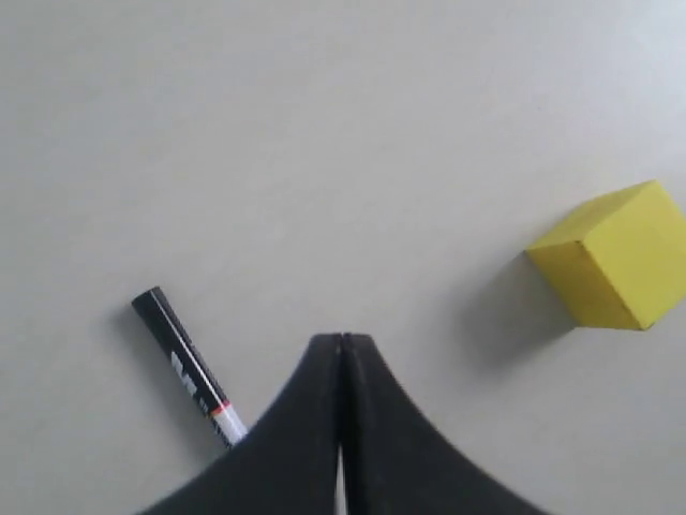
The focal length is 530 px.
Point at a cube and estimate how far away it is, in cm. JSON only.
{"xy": [616, 259], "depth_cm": 28.1}
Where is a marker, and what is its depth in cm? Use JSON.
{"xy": [188, 370], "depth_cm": 28.5}
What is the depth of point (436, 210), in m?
0.33
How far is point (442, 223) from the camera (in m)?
0.33
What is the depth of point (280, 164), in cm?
31.9
